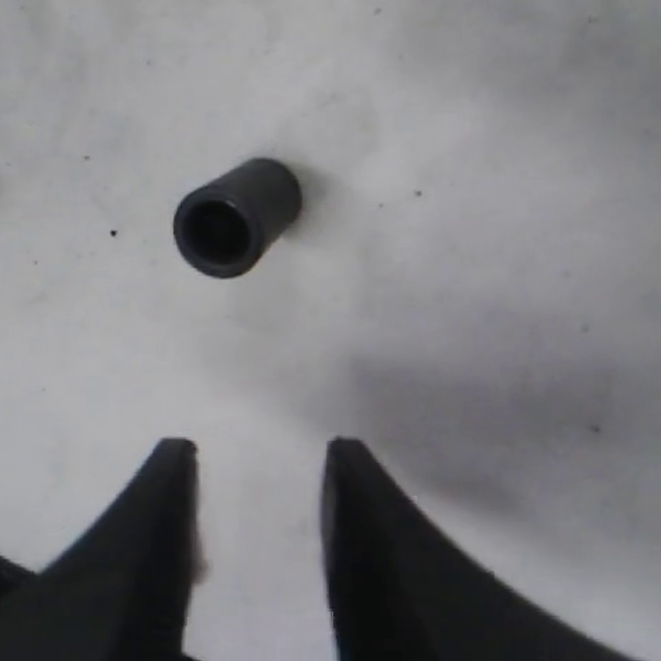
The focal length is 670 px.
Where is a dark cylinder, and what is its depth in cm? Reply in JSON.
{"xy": [227, 221], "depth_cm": 13.3}
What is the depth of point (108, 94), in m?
0.154
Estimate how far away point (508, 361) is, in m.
0.149
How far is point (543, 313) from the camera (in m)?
0.143
